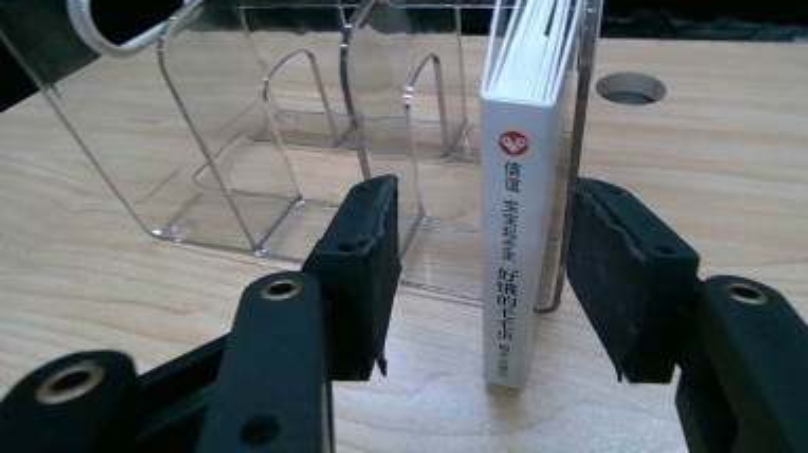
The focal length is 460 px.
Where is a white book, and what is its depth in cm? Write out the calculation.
Location: (527, 60)
Edge pixels: (482, 155), (555, 167)
Apparent span = √((555 − 482)² + (167 − 155)²) = 74 px
Actual span ≈ 1.8 cm
Depth = focal length × actual span ÷ apparent span = 460 × 1.8 ÷ 74 = 11.2 cm
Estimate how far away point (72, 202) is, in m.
0.309
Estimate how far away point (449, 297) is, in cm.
22.1
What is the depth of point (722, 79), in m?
0.339
